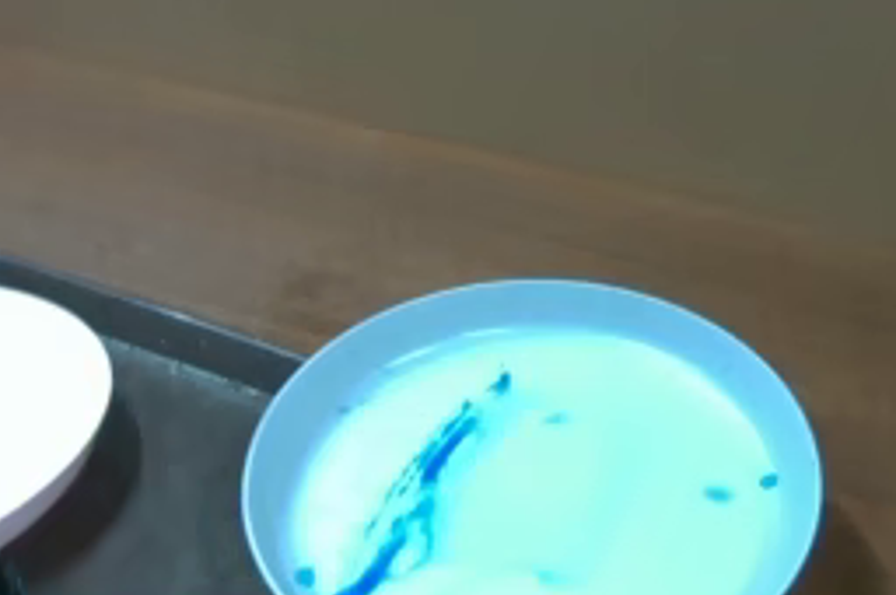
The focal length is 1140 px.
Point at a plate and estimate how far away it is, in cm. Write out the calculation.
Position in the image: (537, 463)
Endpoints: (243, 497), (820, 497)
Apparent span = 820 - 243 = 577 px
True span ≈ 18.0 cm
Distance = focal length · true span / apparent span = 1140 · 18.0 / 577 = 35.6 cm
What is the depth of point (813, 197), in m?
0.626
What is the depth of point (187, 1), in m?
0.738
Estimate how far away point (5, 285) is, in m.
0.491
